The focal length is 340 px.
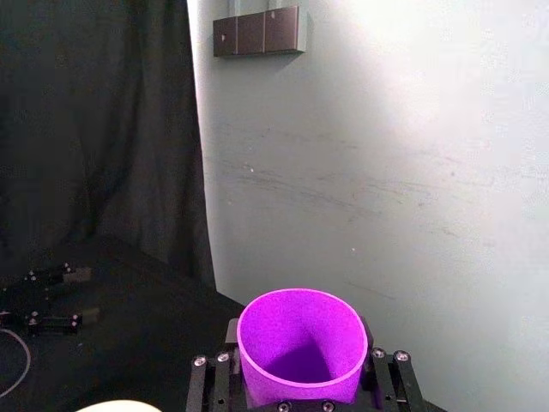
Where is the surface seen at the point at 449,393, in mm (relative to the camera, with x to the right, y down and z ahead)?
(384, 409, 731)

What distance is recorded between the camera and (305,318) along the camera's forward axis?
0.522 feet

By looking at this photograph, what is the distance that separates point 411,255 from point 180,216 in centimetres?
64.2

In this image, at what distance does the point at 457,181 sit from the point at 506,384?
412 mm

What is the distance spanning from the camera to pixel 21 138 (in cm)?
75.2

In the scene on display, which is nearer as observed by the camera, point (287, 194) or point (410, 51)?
point (410, 51)

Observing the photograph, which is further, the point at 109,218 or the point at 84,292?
the point at 109,218

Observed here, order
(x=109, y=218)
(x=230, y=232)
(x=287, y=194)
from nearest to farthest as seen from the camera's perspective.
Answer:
(x=287, y=194), (x=109, y=218), (x=230, y=232)

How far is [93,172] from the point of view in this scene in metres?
0.875

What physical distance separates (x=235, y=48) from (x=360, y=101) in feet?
1.176

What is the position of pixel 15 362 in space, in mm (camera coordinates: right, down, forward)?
(-374, 227, 486)

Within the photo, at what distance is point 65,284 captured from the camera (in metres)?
0.668

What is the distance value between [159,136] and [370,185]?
0.597 metres

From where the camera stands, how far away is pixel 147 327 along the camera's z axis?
55.8 centimetres

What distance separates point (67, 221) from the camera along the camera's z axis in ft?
2.839

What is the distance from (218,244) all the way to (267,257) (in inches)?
8.15

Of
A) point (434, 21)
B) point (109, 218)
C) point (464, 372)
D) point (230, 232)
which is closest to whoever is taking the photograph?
point (434, 21)

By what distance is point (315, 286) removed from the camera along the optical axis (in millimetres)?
893

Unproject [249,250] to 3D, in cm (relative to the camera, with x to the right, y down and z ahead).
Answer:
(-7.5, 13.1, 101.7)

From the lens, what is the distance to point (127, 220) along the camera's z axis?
3.194 feet

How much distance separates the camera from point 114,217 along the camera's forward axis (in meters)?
0.949

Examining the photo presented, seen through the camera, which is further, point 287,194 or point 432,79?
point 287,194

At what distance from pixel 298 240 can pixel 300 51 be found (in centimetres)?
46.1
